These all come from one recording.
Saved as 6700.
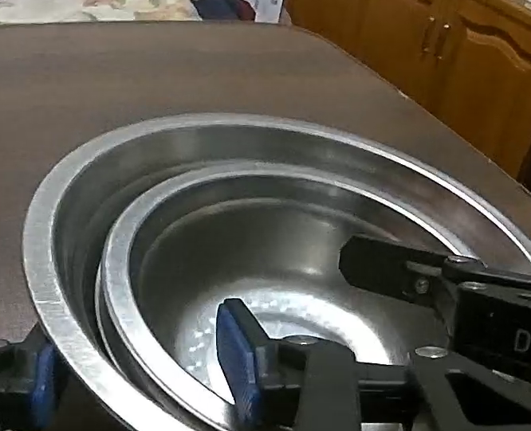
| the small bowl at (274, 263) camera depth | 21.0 centimetres. |
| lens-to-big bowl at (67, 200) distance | 15.6 centimetres. |
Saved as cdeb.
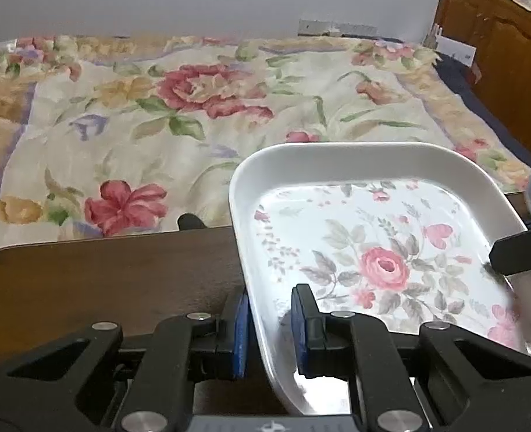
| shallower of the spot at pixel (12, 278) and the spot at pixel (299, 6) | The spot at pixel (12, 278). |
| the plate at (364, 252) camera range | 19.2 centimetres. |
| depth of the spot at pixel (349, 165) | 21.1 centimetres. |
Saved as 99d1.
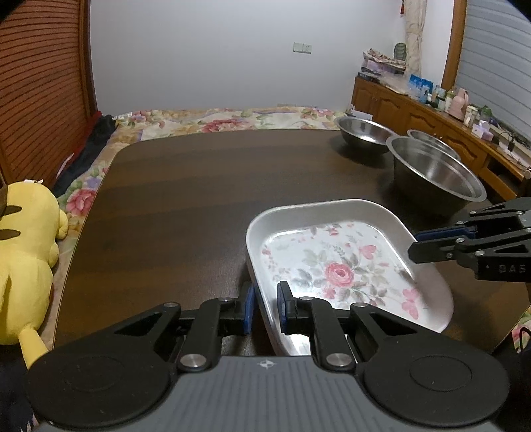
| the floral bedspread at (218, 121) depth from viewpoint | 115.1 centimetres. |
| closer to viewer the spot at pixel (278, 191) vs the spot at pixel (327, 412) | The spot at pixel (327, 412). |
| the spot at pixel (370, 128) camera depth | 41.6 centimetres. |
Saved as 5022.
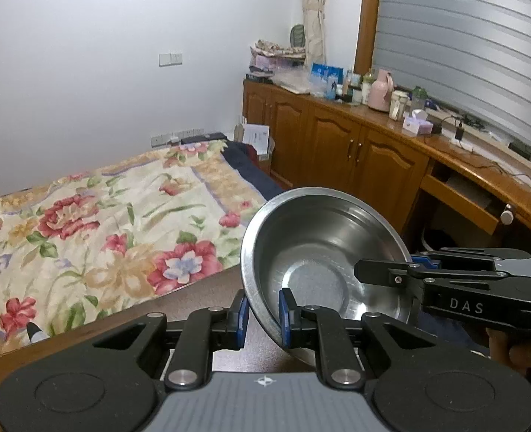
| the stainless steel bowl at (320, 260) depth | 20.3 centimetres. |
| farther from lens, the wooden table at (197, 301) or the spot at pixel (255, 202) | The spot at pixel (255, 202). |
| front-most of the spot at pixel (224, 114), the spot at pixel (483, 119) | The spot at pixel (483, 119). |
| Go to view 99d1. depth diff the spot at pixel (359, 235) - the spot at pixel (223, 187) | -7.4 centimetres. |
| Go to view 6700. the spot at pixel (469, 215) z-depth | 20.4 centimetres. |
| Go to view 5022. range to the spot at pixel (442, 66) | 109.8 centimetres. |
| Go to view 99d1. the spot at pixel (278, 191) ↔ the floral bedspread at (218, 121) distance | 104.2 centimetres. |
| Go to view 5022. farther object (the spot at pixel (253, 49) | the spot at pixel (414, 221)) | The spot at pixel (253, 49). |
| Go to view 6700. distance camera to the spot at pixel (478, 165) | 37.7 centimetres. |
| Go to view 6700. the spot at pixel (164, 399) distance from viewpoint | 11.9 centimetres. |
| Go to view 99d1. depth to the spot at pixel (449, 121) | 108.2 centimetres. |
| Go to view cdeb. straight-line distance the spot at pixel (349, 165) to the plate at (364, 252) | 4.6 centimetres. |
